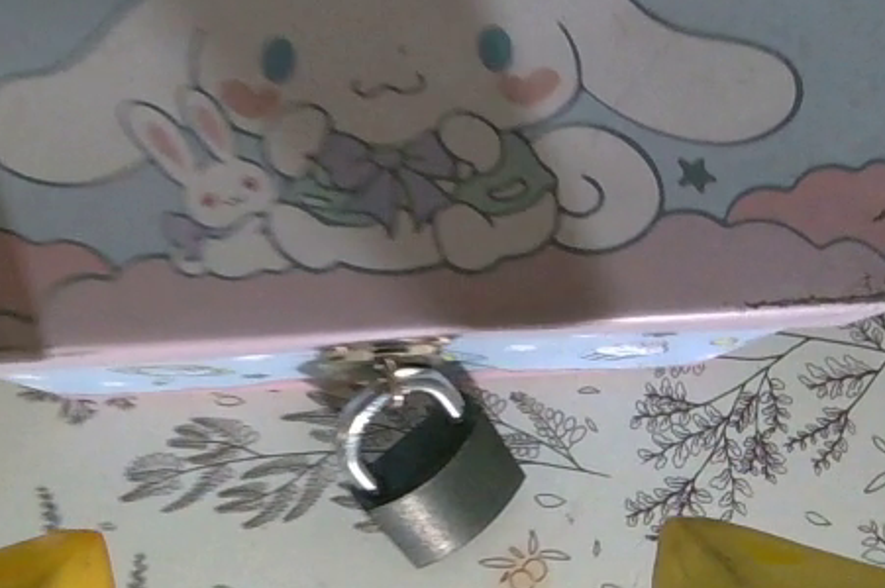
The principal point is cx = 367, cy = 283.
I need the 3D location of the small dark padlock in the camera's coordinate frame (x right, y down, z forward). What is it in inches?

0.6, 1.5, 5.9

